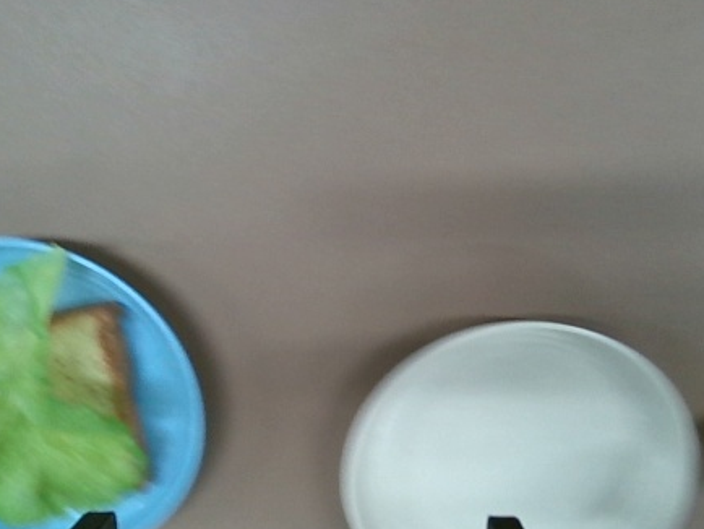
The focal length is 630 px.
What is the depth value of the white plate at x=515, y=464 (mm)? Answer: Approx. 367 millimeters
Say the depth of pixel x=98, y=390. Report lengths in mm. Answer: Approx. 342 millimeters
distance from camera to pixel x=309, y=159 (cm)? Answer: Approx. 33.7 centimeters
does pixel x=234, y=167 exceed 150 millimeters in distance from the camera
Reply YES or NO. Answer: YES
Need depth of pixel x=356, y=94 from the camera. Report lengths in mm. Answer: Approx. 329 millimeters
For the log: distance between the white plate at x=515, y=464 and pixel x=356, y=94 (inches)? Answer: Approx. 9.1 inches
